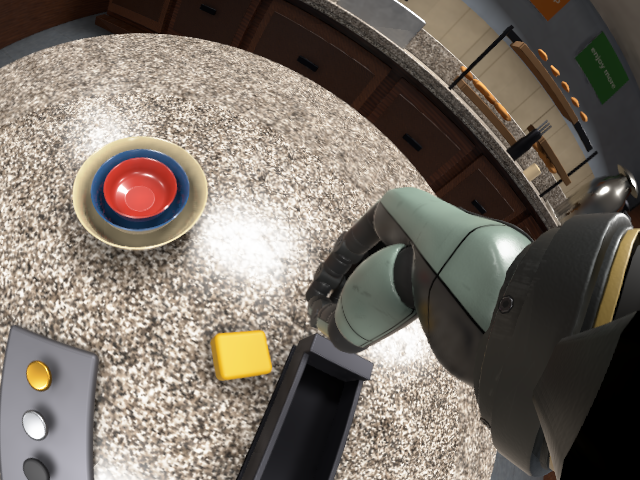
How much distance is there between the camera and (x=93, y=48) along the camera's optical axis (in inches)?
17.70

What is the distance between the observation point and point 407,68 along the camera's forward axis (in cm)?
131.2

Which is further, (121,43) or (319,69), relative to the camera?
(319,69)

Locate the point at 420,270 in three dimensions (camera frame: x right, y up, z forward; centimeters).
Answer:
(2.9, -0.9, 7.5)

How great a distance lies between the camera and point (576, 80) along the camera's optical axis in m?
1.808

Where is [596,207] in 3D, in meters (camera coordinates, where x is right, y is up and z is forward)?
(2.387, 0.281, 1.503)

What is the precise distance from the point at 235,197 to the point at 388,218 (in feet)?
1.362

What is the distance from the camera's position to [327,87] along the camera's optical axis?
168.6cm

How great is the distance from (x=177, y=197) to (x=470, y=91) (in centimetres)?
183.0

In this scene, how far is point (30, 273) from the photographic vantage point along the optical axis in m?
0.223

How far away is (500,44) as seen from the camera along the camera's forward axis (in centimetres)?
199.0

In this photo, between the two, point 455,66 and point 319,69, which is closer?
point 319,69

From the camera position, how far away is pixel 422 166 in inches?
73.79

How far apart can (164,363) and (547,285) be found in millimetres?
377

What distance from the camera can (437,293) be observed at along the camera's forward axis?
6.5cm

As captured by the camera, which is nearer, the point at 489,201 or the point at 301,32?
the point at 301,32

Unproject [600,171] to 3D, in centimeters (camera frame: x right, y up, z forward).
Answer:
(390.7, 95.4, 230.9)

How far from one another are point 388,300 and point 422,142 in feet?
6.338

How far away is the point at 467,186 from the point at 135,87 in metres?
2.069

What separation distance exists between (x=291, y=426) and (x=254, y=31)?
2.196 metres

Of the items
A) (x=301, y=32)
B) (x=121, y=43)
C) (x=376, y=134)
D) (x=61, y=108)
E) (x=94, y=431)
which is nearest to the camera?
(x=94, y=431)

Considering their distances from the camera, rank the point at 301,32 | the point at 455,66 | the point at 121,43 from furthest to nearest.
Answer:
the point at 455,66
the point at 301,32
the point at 121,43

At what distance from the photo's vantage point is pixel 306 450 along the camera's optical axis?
1.018 ft
